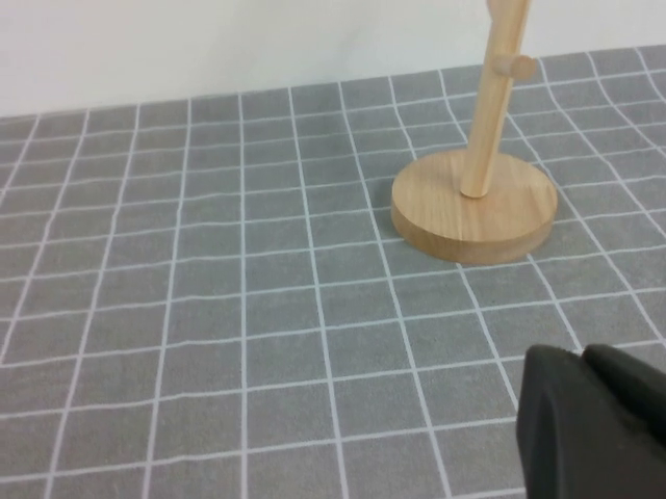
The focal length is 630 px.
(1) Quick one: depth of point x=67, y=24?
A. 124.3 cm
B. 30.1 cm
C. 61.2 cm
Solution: C.
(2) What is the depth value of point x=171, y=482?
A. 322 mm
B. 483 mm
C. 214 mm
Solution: A.
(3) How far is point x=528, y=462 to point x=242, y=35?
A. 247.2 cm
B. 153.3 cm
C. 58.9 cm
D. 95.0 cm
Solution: C.
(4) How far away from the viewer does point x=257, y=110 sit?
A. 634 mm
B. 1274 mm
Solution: A.
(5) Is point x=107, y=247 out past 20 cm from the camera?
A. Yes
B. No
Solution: A.
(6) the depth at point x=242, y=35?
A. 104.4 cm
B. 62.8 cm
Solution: B.
